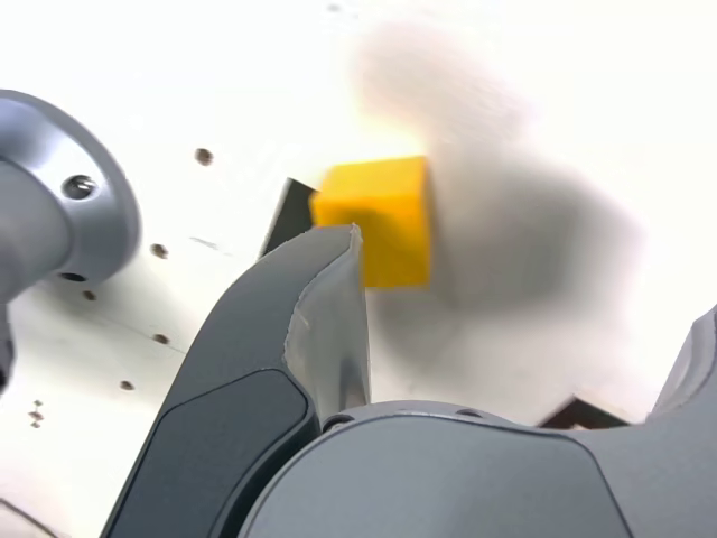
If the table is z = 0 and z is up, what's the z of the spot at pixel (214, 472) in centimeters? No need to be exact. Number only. 15
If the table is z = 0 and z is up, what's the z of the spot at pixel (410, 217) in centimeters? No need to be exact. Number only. 4
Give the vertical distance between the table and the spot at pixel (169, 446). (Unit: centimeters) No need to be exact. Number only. 15
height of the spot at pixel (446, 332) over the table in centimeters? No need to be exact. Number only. 0
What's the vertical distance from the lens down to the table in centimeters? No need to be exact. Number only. 18
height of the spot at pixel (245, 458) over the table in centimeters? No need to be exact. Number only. 15
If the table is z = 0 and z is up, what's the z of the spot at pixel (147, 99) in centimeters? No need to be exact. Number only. 0
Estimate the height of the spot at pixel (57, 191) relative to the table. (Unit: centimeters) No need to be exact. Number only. 2
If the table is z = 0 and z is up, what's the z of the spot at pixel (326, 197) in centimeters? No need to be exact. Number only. 4
